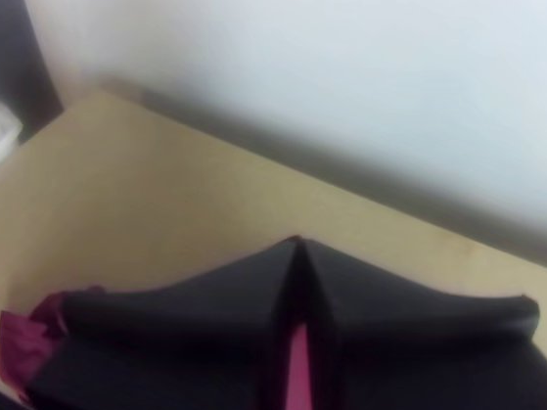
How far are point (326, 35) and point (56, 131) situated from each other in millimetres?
444

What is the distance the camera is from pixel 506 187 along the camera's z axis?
13.40 inches

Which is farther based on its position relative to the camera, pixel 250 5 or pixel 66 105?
pixel 66 105

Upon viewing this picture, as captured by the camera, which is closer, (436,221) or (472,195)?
(472,195)

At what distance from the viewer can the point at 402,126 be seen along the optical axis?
0.373m

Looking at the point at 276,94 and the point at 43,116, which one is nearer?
the point at 276,94

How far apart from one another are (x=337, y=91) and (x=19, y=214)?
0.444 m

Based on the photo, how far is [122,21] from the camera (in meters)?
0.547

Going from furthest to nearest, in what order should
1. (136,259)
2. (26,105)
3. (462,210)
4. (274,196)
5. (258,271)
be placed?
(26,105) > (462,210) > (274,196) > (136,259) > (258,271)

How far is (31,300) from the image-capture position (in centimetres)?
26.9

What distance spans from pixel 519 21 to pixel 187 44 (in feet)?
1.529

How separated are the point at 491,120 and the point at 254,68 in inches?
12.41

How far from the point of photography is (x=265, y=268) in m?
0.071

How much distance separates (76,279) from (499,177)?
0.479 m

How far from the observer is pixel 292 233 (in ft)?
1.010

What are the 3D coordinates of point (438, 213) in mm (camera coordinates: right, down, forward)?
(229, 17, 430)

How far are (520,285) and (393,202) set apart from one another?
0.243m

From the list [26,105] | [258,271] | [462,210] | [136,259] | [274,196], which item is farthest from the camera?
[26,105]

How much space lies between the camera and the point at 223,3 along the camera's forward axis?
388 mm

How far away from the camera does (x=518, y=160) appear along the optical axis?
1.014 feet

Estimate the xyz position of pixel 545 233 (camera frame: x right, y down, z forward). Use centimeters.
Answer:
(36.1, 5.3, 34.3)

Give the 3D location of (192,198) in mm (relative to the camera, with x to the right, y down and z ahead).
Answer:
(-85, -6, 346)

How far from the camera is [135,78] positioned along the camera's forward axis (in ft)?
2.137
